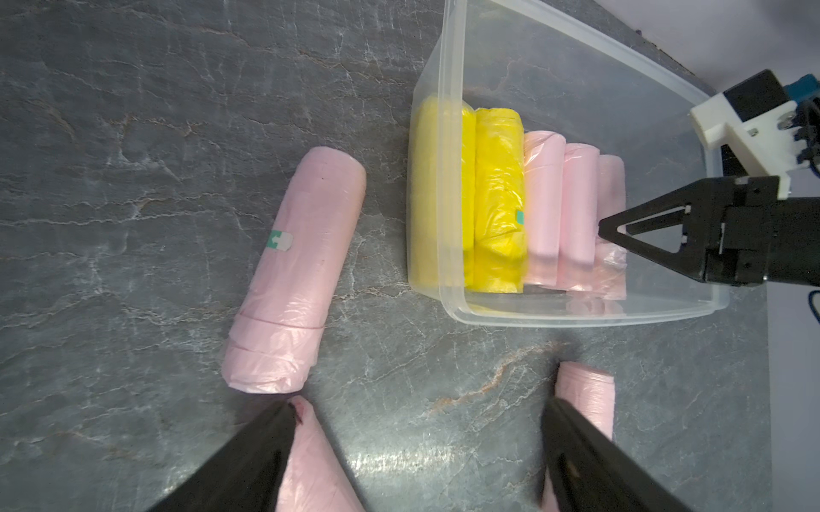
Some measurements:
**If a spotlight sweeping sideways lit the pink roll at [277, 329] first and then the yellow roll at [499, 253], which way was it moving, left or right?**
Right.

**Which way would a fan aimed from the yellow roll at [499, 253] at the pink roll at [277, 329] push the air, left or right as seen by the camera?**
Left.

